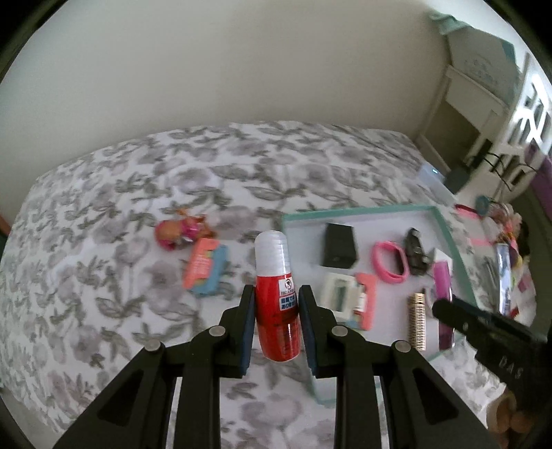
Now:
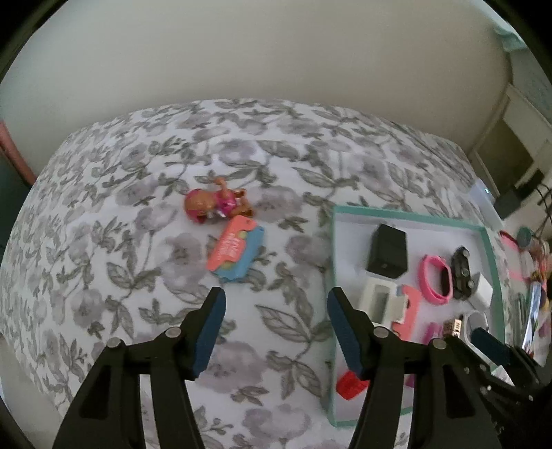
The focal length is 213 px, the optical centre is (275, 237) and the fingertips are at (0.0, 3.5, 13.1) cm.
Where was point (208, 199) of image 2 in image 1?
[175, 228]
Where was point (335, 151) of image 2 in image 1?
[281, 165]
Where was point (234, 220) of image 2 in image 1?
[199, 243]
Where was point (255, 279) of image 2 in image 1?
[225, 290]
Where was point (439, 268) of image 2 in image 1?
[392, 251]
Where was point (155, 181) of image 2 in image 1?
[126, 218]
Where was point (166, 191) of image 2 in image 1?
[137, 226]
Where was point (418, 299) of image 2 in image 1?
[374, 282]
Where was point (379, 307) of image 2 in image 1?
[338, 297]
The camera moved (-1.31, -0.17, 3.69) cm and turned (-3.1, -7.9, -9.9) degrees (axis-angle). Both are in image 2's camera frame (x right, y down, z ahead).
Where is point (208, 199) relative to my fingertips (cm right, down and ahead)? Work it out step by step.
Match in image 1: (175, 228)
Lens distortion: small
Corrected for the turn = (175, 228) rotated by (3.1, 7.9, 9.9) degrees = (212, 203)
Disparity in x = 212 - 208 = 4 px, too small to triangulate
Depth by eye ≈ 22.8 cm
Right of the camera ≈ -7.5 cm
Down from the camera ≈ -4.2 cm
From the fingertips = (right, down, depth) - fingertips = (-7.5, -4.2, 22.8) - (0.0, 3.5, 13.1) = (-7.5, -7.7, 9.7) cm
Would the fingertips close on that exact spot? no
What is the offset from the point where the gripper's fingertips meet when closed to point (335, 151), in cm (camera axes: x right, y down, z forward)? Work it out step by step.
Match in image 1: (281, 165)
Lens distortion: too large to triangulate
Depth by eye ≈ 29.4 cm
Right of the camera ≈ 9.1 cm
Down from the camera ≈ -13.1 cm
From the fingertips = (right, down, depth) - fingertips = (9.1, -13.1, 29.4) - (0.0, 3.5, 13.1) = (9.1, -16.6, 16.3) cm
Would the fingertips close on that exact spot? no
